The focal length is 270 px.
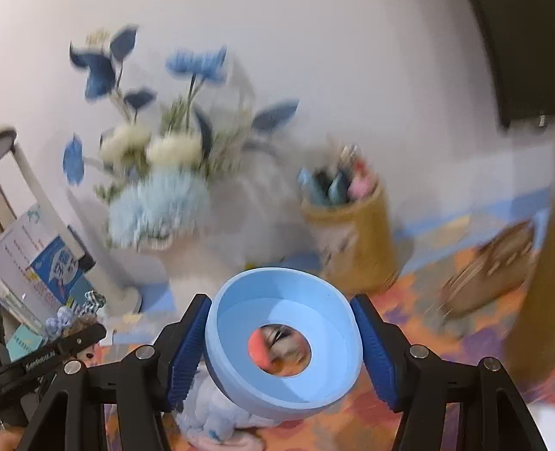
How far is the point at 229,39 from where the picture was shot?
271mm

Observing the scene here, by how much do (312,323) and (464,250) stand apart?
0.28 metres

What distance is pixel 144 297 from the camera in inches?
19.76

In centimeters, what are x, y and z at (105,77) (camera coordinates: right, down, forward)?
(-19.6, -16.9, 22.0)

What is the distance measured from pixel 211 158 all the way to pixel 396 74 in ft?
0.82

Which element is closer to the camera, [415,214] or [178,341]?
[178,341]

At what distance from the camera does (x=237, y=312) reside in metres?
0.12

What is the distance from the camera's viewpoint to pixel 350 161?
0.929ft

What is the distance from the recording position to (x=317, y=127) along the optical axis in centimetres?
32.6

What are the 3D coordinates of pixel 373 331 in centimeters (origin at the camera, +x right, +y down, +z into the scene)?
(3.5, 3.9, 8.8)

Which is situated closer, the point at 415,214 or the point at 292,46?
the point at 292,46

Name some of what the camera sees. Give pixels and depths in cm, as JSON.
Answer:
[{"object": "pale blue bowl", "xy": [282, 338], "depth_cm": 26.5}]

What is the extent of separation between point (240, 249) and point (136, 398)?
393 millimetres

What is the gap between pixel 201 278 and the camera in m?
0.26

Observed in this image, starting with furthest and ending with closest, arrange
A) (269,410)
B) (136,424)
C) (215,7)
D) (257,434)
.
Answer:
(215,7)
(257,434)
(269,410)
(136,424)

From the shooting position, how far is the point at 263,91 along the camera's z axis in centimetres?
30.7

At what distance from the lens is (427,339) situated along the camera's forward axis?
0.22 meters

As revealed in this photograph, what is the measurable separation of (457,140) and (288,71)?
9.96 inches
